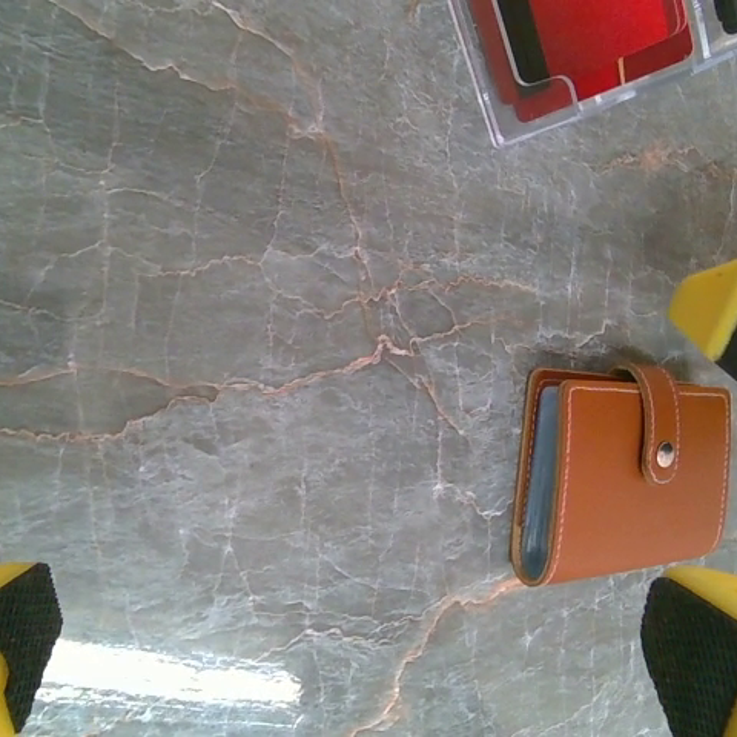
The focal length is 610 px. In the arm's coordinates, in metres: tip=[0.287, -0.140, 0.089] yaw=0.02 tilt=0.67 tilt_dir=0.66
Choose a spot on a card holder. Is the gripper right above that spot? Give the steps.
Card holder: at (628, 484)
Spot straight below the gripper: (194, 484)
Error right in the picture ≈ 0.154 m
Error up in the picture ≈ -0.018 m
Picture right, in the arm's axes = (cos(yaw), sin(yaw)) = (cos(0.02), sin(0.02)) = (1.000, 0.020)
Picture up, in the arm's axes = (-sin(yaw), cos(yaw)) = (-0.020, 1.000)
Move = error right × picture right + error up × picture up = 0.154 × (1.000, 0.020) + (-0.018) × (-0.020, 1.000) = (0.154, -0.015) m
Goal = tip + move = (0.287, -0.140) + (0.154, -0.015) = (0.441, -0.155) m
Distance to move = √(0.154² + (-0.015)²) = 0.155 m
Lined up (within 0.02 m)? 0.155 ≥ 0.02, so no
